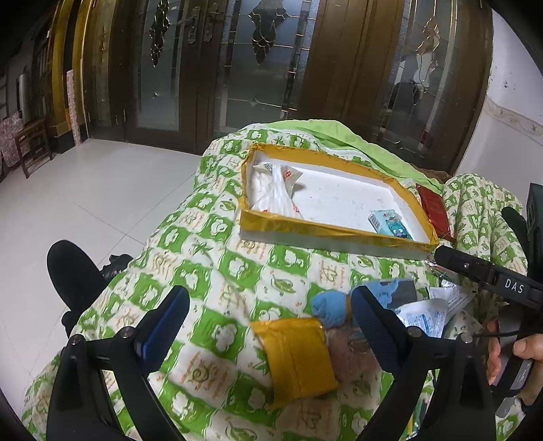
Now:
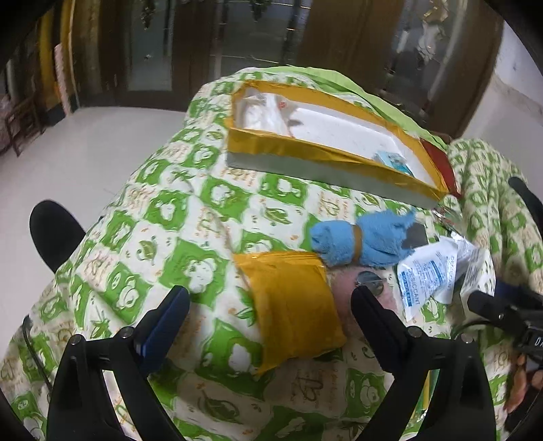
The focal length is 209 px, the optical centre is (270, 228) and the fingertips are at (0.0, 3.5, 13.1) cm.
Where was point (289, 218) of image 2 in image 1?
[294, 287]
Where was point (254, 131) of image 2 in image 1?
[264, 214]
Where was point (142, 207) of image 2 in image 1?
[168, 274]
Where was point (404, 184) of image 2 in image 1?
[396, 245]
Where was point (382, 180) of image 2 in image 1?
[377, 244]
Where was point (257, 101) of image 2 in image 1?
[265, 170]
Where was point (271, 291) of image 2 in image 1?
[280, 348]
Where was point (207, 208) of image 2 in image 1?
[227, 281]
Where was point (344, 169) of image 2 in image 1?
[343, 239]
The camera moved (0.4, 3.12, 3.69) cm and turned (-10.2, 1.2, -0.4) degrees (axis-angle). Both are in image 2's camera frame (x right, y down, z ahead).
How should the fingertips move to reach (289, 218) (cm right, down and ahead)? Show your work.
Match in image 1: (294, 287)
Lens distortion: too large to triangulate
Depth by eye ≈ 17.4 cm
Right of the camera = (x − centre x) × depth ÷ focal length = (289 − 270) × 17.4 ÷ 209 = 1.6 cm
Down from the camera = (y − centre y) × depth ÷ focal length = (218 − 228) × 17.4 ÷ 209 = -0.8 cm
Offset = (right, down, depth) − fingertips = (1.6, -0.8, 17.4) − (0.0, 3.5, 13.1) = (1.6, -4.3, 4.3) cm
Between the fingers? no
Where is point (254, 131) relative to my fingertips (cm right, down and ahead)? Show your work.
Match in image 1: (264, 214)
Lens distortion: too large to triangulate
Depth by eye ≈ 16.2 cm
Right of the camera ≈ -1.4 cm
Down from the camera ≈ -8.1 cm
Offset = (right, down, depth) − fingertips = (-1.4, -8.1, 16.2) − (0.0, 3.5, 13.1) = (-1.4, -11.6, 3.1) cm
Between the fingers? no
